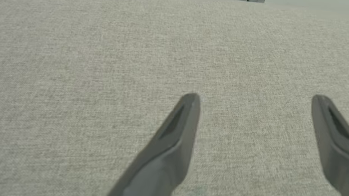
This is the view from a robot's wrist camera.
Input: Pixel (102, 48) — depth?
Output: Depth: 22.2 cm.
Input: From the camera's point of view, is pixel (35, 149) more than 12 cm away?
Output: Yep
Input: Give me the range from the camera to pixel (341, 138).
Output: It's roughly 7.5 cm from the lens.
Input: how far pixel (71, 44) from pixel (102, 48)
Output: About 2.2 cm.
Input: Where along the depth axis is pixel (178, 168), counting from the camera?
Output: Depth: 8.3 cm.
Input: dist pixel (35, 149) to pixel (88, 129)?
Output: About 2.5 cm.
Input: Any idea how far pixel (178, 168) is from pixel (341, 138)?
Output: 5.0 cm or so.
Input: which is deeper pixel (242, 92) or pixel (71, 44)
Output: Probably pixel (71, 44).
